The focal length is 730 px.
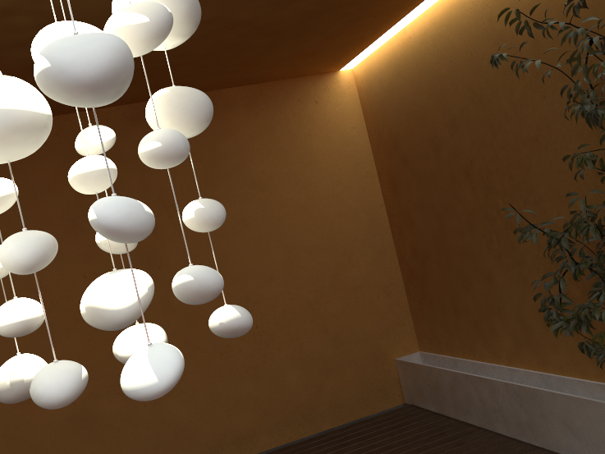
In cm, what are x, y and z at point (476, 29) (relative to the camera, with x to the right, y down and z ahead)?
(111, -126, 463)

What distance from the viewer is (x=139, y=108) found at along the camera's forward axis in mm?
5919

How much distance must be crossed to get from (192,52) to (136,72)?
450 millimetres

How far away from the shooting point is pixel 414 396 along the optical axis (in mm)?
6191

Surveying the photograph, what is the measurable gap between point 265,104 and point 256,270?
4.65 ft

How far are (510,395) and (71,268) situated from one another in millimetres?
3361

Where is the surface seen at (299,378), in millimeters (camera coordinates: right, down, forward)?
(-27, 1271, 6128)

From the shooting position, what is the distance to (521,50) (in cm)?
425

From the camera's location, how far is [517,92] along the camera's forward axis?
4375 millimetres

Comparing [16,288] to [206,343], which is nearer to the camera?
[16,288]

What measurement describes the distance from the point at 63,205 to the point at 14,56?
176 centimetres

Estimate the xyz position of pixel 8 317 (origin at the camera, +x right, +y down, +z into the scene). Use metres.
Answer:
(-0.45, 0.14, 1.13)

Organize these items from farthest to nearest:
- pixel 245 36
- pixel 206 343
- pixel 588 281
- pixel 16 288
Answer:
pixel 206 343 → pixel 16 288 → pixel 245 36 → pixel 588 281

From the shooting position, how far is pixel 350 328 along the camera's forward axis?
20.7 ft

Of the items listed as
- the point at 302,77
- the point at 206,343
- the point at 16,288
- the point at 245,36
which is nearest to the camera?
the point at 245,36

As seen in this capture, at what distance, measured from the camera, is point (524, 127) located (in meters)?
4.38

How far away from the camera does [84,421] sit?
559 centimetres

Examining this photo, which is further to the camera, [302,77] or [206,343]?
[302,77]

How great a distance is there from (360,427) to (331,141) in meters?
2.44

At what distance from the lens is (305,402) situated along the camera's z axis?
20.1ft

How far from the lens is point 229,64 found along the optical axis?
5.38m

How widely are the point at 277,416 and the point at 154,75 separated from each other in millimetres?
2904
